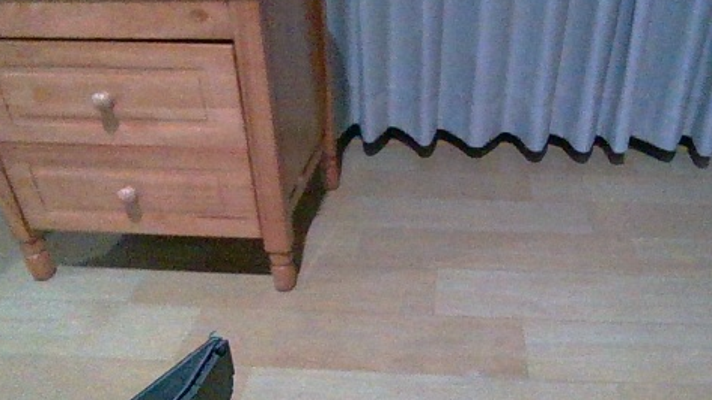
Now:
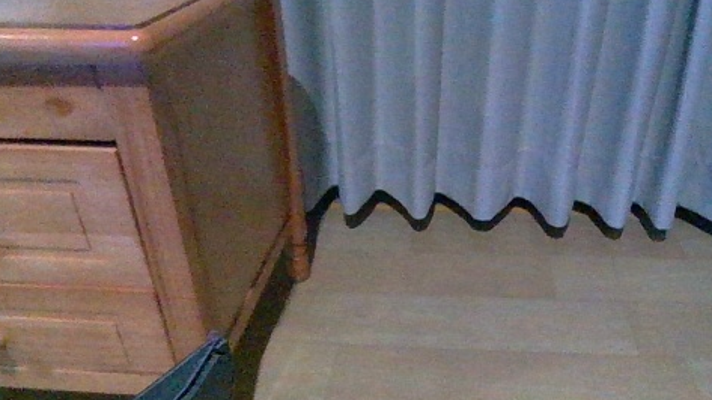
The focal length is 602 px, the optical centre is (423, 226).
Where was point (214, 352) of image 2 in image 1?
on the gripper
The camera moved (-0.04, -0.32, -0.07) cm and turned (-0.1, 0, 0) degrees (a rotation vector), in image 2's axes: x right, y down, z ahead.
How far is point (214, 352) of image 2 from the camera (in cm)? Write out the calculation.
In image 1: it moves with the camera, so can't triangulate
Estimated depth ≈ 9.4 cm
